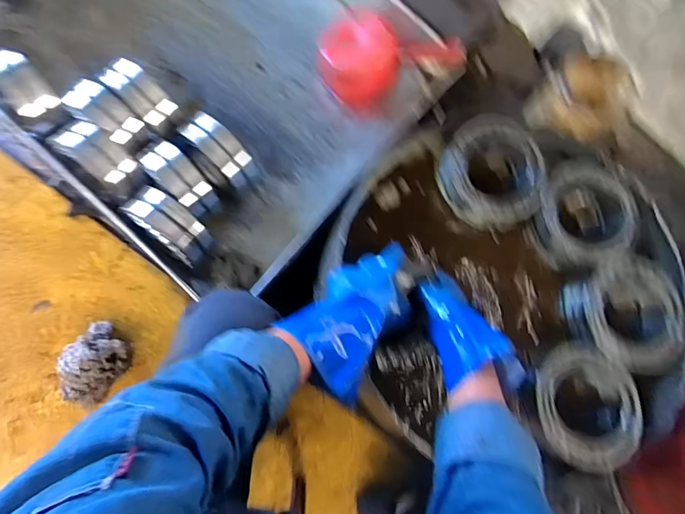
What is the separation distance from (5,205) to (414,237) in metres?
0.845

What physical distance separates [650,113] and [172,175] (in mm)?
1178

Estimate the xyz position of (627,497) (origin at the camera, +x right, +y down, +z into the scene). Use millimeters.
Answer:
(456, 388, 688)

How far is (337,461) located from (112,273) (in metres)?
0.617

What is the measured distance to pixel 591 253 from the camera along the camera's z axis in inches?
25.42

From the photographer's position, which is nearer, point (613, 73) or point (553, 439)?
point (553, 439)

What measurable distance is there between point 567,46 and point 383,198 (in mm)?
687

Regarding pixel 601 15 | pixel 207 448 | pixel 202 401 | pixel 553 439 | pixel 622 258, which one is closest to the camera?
pixel 207 448

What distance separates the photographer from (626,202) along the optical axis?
0.656 meters

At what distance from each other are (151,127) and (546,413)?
0.766 meters

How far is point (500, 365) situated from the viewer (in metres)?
0.476

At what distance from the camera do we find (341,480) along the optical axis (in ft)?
2.686

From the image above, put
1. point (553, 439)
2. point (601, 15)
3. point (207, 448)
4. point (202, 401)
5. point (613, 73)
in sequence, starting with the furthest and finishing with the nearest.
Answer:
point (601, 15), point (613, 73), point (553, 439), point (202, 401), point (207, 448)

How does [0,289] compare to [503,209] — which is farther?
[0,289]

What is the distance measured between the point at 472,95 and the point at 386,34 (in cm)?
34.5

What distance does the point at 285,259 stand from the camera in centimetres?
69.9

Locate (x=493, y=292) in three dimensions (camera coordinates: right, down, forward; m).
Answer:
(0.232, 0.055, 0.650)

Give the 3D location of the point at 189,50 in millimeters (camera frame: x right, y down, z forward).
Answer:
(-334, -449, 851)

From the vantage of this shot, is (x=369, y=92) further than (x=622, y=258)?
Yes

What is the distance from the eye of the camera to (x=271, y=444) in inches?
32.64

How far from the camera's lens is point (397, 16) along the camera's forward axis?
83.9 centimetres

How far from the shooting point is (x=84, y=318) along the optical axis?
80.1cm

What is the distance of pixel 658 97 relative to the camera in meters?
1.068
